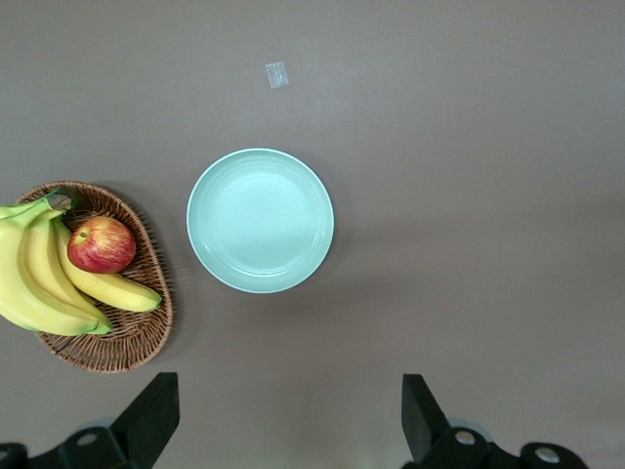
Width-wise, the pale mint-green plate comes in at 197 mm.
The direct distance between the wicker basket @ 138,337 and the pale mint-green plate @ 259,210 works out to 259 mm.
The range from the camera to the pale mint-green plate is 526 mm.
